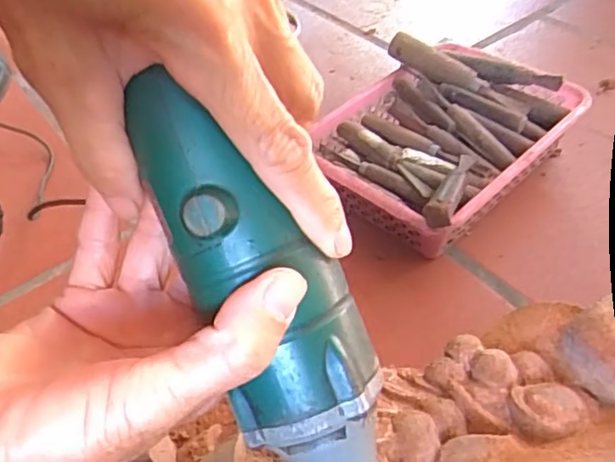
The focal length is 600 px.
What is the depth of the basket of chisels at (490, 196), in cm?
74.7
